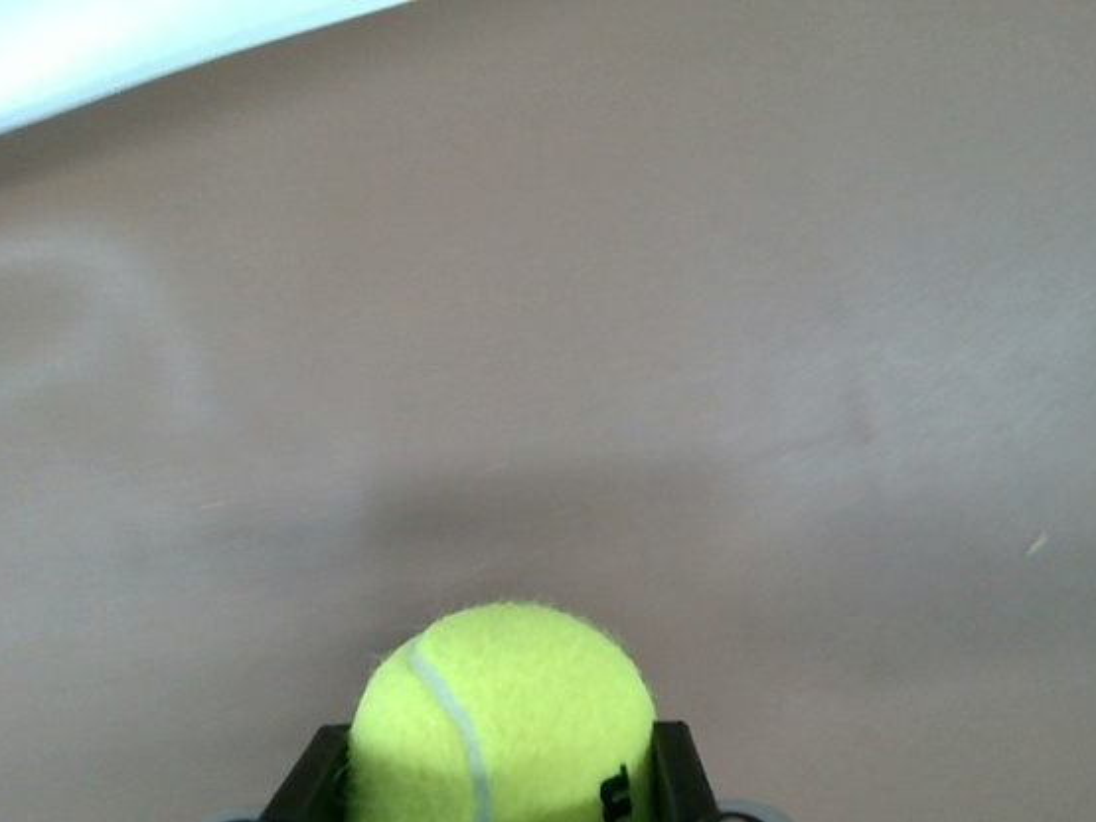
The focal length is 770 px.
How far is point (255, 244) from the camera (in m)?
0.328
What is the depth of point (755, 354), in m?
0.297
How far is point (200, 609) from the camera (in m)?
0.334
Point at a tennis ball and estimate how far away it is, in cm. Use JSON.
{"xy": [502, 799], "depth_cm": 12.6}
